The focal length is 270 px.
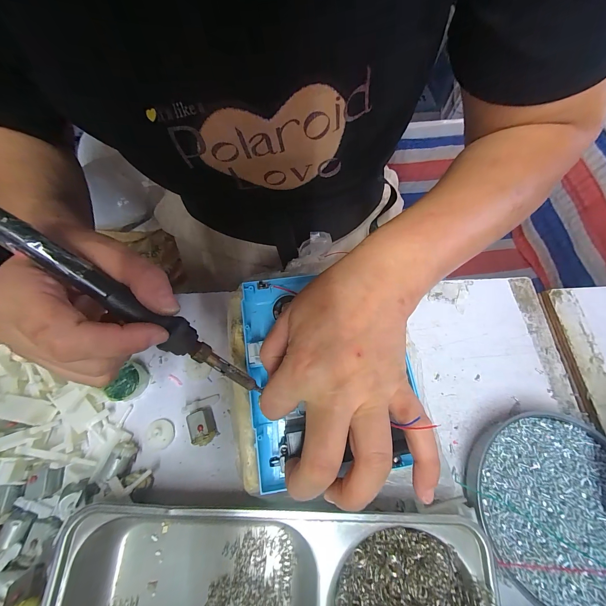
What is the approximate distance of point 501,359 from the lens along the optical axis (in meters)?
0.27

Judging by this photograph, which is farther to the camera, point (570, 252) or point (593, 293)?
point (570, 252)

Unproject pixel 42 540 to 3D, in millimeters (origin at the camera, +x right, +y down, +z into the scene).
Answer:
(-188, 171, 195)

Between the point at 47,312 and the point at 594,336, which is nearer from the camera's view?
the point at 47,312

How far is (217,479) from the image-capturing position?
226 mm

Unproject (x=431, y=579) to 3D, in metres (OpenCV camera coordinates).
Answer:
(0.085, 0.183, 0.180)

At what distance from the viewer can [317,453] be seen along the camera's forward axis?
13.6 centimetres

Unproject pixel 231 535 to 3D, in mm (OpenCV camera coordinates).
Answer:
(-55, 179, 208)

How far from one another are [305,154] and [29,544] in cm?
34.7

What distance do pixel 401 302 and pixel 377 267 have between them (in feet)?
0.09

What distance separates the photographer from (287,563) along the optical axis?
0.20 m

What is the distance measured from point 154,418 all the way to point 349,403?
18.9 cm

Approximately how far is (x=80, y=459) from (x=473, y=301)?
1.283 ft

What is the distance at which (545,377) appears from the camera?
269 millimetres

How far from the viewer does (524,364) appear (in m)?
0.27

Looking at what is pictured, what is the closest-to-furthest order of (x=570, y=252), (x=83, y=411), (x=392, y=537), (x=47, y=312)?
(x=47, y=312), (x=392, y=537), (x=83, y=411), (x=570, y=252)

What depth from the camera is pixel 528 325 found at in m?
0.29

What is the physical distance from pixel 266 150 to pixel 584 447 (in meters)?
0.35

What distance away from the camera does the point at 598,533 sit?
8.34 inches

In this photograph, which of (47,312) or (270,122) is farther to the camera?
(270,122)

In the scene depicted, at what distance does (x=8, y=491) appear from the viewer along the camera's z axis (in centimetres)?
20.7

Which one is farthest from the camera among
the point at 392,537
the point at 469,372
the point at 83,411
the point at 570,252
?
the point at 570,252

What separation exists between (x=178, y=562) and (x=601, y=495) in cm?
33.9
